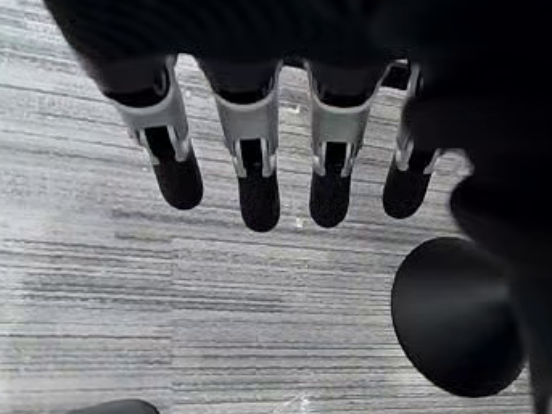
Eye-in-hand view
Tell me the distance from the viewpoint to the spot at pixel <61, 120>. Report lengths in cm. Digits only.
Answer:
62.0
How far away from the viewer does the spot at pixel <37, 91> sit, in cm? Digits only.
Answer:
62.6
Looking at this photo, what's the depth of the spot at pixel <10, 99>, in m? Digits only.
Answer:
0.615
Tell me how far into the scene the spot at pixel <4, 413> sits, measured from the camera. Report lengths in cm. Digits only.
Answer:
49.2
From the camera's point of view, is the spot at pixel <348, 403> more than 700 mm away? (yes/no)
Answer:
no
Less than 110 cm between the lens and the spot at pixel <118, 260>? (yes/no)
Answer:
yes
